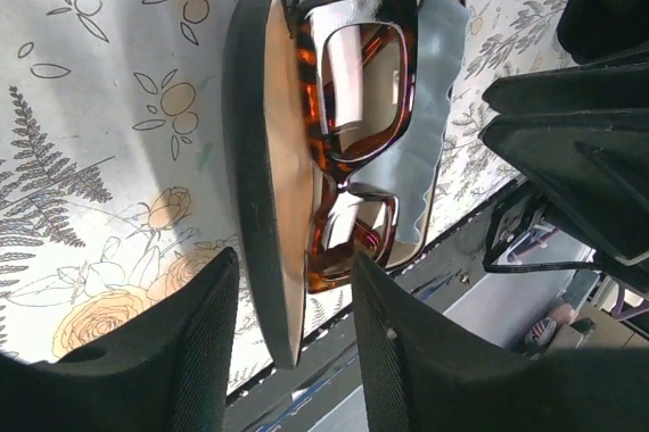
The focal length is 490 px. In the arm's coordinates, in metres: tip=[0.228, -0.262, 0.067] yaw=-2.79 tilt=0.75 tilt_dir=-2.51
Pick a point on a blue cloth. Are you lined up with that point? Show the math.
Blue cloth: at (433, 122)
Going straight down, the gripper lands at: (193, 171)
Gap right in the image ≈ 0.081 m
Gap up in the image ≈ 0.011 m
Image right, in the arm's axes = (cos(yaw), sin(yaw)) = (cos(-2.79), sin(-2.79)) = (-0.939, -0.344)
Image up, in the arm's axes = (-sin(yaw), cos(yaw)) = (0.344, -0.939)
Move = gap right × image right + gap up × image up = 0.081 × (-0.939, -0.344) + 0.011 × (0.344, -0.939) = (-0.072, -0.038) m
New position = tip + move = (0.228, -0.262) + (-0.072, -0.038) = (0.156, -0.300) m
Distance to move = √((-0.072)² + (-0.038)²) = 0.081 m
Lined up (within 0.02 m)? 0.081 ≥ 0.02, so no
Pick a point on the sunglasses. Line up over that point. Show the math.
Sunglasses: at (359, 138)
Going straight down, the gripper lands at: (193, 171)
Gap right in the image ≈ 0.048 m
Gap up in the image ≈ 0.012 m
Image right, in the arm's axes = (cos(yaw), sin(yaw)) = (cos(-2.79), sin(-2.79)) = (-0.939, -0.344)
Image up, in the arm's axes = (-sin(yaw), cos(yaw)) = (0.344, -0.939)
Move = gap right × image right + gap up × image up = 0.048 × (-0.939, -0.344) + 0.012 × (0.344, -0.939) = (-0.041, -0.028) m
New position = tip + move = (0.228, -0.262) + (-0.041, -0.028) = (0.187, -0.290) m
Distance to move = √((-0.041)² + (-0.028)²) = 0.050 m
Lined up before moving (within 0.02 m)? 0.050 ≥ 0.02, so no
